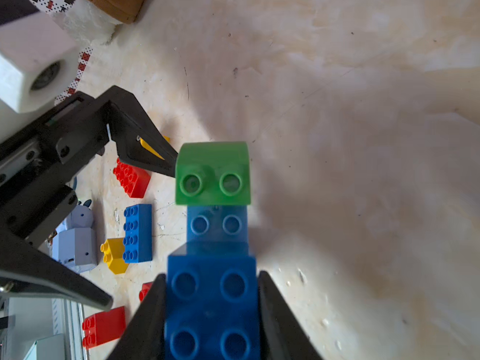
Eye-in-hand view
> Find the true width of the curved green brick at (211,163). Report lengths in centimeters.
About 3.2 centimeters.
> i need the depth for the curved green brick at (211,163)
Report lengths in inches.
About 4.2 inches.
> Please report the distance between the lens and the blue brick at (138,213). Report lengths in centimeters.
About 30.1 centimeters.
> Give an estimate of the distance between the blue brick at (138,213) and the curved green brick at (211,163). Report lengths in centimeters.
About 22.4 centimeters.
